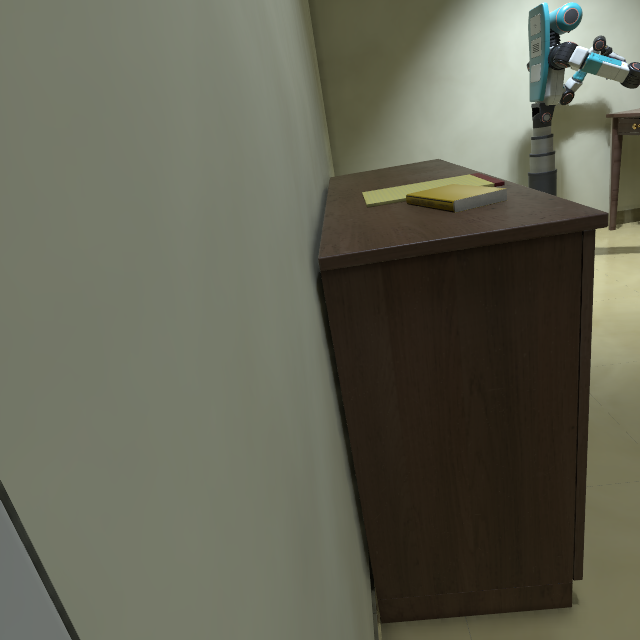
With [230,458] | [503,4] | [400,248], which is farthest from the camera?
[503,4]

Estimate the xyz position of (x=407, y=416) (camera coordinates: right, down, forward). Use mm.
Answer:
(150, 166, 838)

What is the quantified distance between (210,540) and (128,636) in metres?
0.061

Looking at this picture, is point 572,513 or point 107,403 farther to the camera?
point 572,513

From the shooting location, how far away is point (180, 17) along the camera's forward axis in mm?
235

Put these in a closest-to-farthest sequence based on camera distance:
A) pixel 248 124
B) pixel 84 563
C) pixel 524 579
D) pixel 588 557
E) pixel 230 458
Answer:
1. pixel 84 563
2. pixel 230 458
3. pixel 248 124
4. pixel 524 579
5. pixel 588 557

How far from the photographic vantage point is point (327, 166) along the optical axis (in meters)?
2.141

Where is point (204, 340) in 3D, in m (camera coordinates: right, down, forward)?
(-0.048, 0.009, 0.203)

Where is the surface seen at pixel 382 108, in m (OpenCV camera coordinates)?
(0.418, -1.414, 3.264)

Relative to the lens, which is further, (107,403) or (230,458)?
(230,458)

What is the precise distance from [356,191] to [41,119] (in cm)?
130.1

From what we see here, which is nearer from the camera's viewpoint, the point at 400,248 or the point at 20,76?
the point at 20,76

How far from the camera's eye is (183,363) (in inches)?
6.95

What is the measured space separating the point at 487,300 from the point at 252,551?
0.619 m

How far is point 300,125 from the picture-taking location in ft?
2.976

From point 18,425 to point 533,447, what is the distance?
0.897 metres

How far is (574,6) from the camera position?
2.535m

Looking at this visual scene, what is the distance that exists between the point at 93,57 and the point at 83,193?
0.047 meters

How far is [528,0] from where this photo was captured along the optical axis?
301.3cm

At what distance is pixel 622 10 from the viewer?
3016 mm

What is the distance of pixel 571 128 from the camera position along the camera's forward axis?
10.732 ft

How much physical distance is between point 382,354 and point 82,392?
0.702m

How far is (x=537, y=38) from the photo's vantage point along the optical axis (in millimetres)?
2673
